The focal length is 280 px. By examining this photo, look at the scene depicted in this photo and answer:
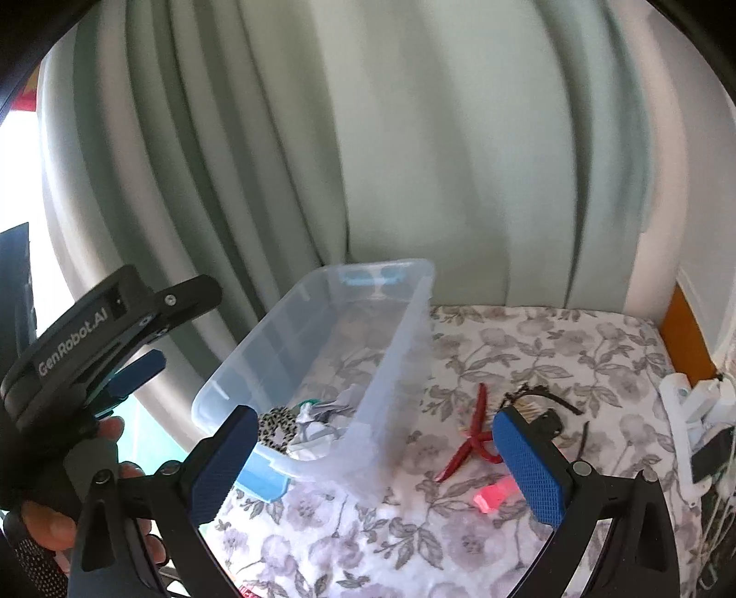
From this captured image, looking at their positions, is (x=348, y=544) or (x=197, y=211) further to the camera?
(x=197, y=211)

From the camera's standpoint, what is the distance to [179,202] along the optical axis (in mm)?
296

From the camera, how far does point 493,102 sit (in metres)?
0.248

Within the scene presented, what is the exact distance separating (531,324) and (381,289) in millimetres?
262

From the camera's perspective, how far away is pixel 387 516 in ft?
0.858

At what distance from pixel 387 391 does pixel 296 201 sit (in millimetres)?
382

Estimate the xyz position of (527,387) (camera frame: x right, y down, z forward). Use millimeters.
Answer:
(183, 74, 290)

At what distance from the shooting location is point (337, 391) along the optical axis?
442 mm

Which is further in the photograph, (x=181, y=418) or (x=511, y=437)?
(x=181, y=418)

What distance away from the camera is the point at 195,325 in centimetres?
34.1

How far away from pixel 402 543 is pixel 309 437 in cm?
15.4

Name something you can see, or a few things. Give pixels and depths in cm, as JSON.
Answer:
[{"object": "floral cloth", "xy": [575, 350], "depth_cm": 35.5}, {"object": "red clip", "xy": [476, 433], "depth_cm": 27.4}]

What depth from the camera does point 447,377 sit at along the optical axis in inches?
15.90

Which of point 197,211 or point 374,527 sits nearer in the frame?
point 374,527

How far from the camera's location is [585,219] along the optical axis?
29.8 cm

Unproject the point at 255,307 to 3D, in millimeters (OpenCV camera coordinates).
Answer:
(-201, -29, 465)

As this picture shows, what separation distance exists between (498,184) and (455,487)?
38.8 cm

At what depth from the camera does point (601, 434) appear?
24.1 cm
